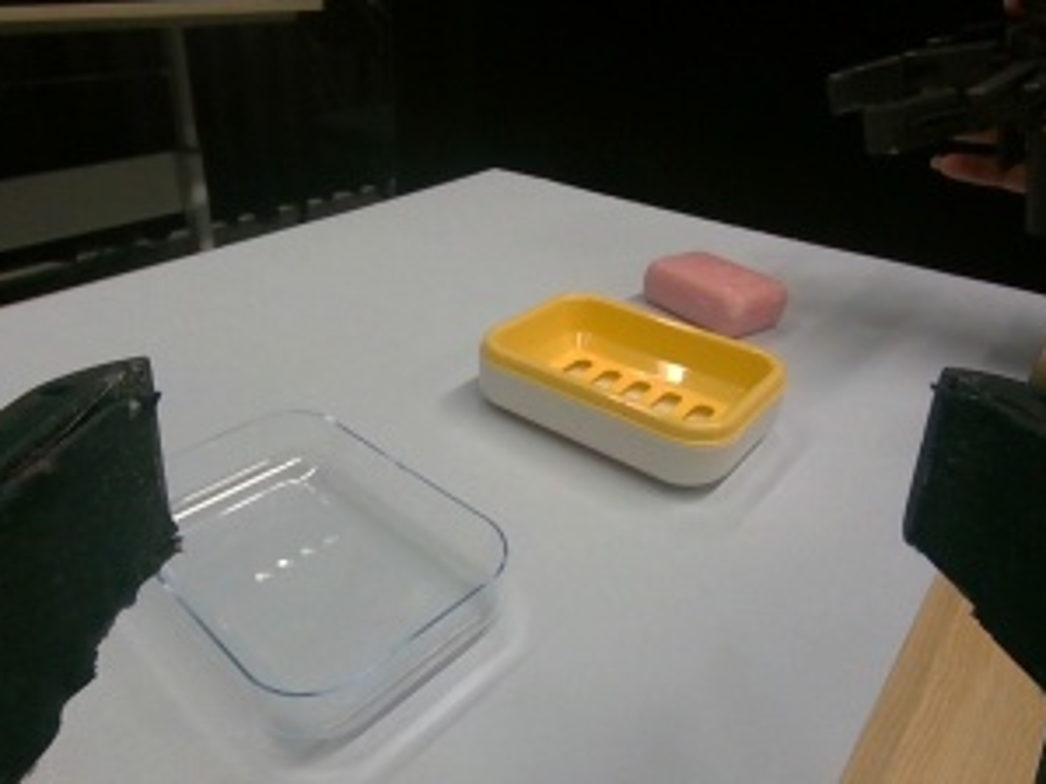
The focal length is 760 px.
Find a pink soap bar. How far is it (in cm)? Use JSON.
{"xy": [718, 295], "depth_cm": 45.2}
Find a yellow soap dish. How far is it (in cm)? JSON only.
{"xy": [669, 383], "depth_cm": 38.8}
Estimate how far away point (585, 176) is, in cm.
117.6
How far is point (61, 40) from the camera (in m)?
1.890
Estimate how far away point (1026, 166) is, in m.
0.421
